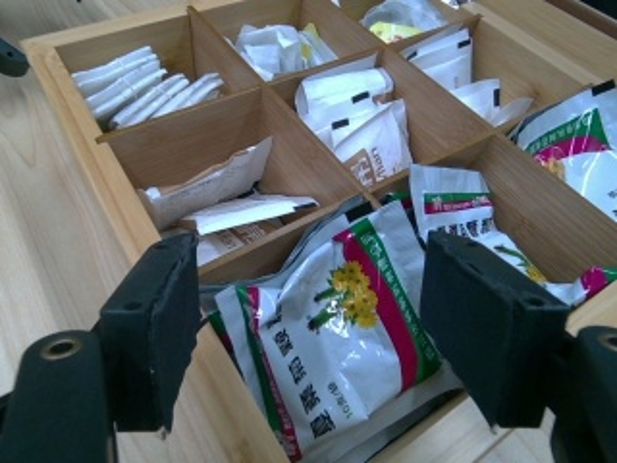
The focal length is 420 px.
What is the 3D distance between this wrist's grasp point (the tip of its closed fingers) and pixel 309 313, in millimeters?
29

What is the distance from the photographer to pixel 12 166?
228 mm

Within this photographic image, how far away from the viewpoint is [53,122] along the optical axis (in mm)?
252

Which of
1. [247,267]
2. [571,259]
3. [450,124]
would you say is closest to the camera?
[247,267]

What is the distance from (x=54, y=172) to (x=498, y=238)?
0.232 meters

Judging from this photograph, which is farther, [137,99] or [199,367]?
[137,99]

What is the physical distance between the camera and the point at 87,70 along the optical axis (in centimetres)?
19.1

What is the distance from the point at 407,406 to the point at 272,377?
4.9cm

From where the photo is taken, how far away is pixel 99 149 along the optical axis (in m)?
0.146

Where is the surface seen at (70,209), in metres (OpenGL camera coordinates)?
(-0.129, 0.012, -0.218)

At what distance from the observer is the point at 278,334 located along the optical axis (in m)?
0.125

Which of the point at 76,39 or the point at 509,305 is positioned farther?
the point at 76,39

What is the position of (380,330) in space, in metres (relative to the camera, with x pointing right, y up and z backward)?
(0.023, -0.032, -0.136)

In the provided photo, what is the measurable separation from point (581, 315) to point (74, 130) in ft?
0.601

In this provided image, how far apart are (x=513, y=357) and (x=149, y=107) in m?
0.172

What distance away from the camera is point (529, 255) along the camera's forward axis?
185 millimetres

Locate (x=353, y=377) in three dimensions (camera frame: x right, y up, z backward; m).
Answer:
(0.014, -0.045, -0.132)

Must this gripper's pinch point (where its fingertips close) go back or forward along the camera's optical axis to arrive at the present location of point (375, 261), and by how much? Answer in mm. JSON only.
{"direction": "forward", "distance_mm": 24}

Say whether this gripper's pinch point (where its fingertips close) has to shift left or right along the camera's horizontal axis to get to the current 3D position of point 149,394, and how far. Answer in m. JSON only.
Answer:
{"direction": "left", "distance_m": 0.025}

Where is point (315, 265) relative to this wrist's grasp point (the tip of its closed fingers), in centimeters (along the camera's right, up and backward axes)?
(0.2, -0.4, -2.2)

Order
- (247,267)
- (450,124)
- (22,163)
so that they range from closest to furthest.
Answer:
(247,267), (450,124), (22,163)

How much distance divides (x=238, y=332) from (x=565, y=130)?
6.76 inches

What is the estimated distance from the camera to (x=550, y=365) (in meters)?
0.070

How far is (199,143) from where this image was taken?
0.583 feet

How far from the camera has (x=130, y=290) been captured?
0.069m

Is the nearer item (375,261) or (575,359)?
(575,359)

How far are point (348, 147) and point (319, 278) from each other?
0.070m
